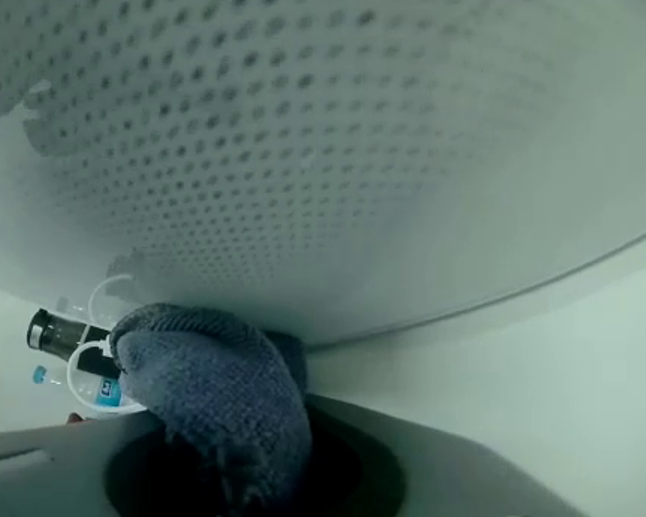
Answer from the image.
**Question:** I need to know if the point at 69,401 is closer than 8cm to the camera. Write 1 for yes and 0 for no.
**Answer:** 0

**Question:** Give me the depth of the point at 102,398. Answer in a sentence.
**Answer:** Its depth is about 21.4cm.

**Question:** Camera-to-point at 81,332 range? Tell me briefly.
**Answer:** Approximately 22.0cm.

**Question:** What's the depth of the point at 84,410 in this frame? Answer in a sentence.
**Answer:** It's roughly 19.4cm from the lens.

